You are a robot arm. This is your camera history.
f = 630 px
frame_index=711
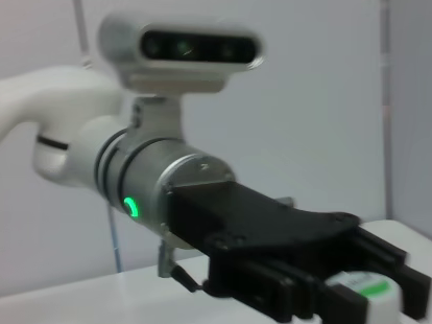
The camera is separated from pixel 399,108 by 85.0cm.
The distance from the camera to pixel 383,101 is 87.8cm.
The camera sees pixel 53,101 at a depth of 45.6cm.
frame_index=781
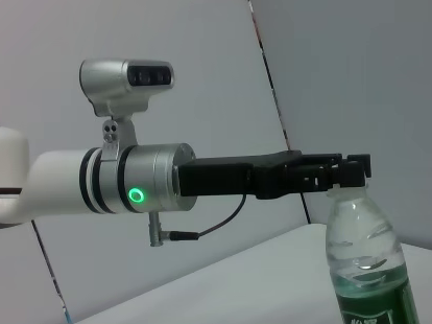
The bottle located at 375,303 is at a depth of 46.8cm.
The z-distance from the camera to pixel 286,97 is 97.2cm.
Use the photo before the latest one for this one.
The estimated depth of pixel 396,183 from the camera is 89.1cm.
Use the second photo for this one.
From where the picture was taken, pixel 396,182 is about 80.8cm away.
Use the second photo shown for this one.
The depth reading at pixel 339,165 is 46.5cm.
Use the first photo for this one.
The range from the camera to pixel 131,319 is 71.4cm.
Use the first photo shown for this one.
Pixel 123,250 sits 84.8cm from the camera.
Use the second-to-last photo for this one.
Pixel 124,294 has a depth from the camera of 78.0cm.
